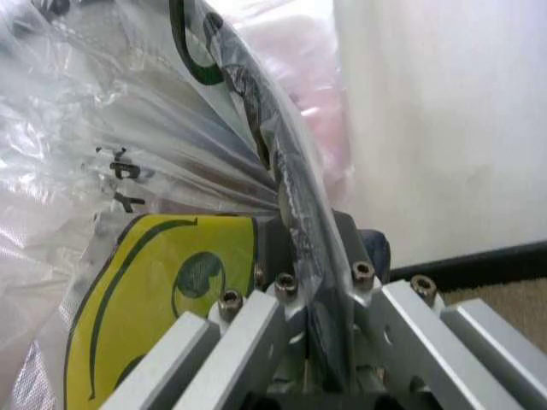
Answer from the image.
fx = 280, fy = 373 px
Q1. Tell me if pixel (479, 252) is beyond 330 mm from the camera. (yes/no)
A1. yes

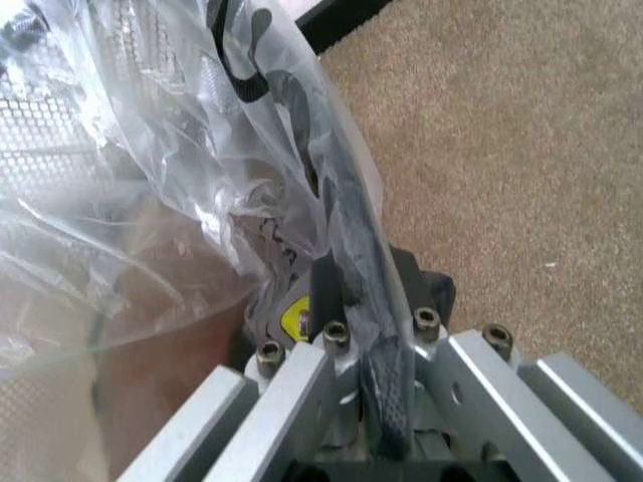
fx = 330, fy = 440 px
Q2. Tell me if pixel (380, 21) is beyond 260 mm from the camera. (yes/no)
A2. yes

